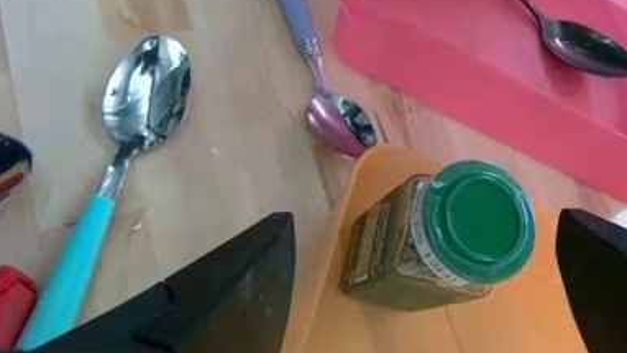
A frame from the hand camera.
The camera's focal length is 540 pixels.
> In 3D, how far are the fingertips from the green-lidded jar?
74 millimeters
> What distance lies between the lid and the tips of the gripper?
81 millimeters
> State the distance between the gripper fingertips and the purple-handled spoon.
185 millimeters
